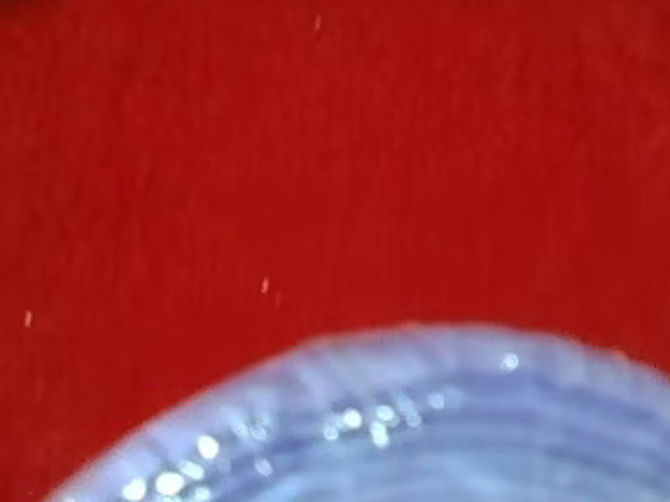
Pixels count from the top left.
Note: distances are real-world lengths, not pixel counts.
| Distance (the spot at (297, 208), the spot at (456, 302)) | 3.9 centimeters. |
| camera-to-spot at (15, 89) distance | 30.1 centimeters. |
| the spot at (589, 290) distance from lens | 29.1 centimeters. |
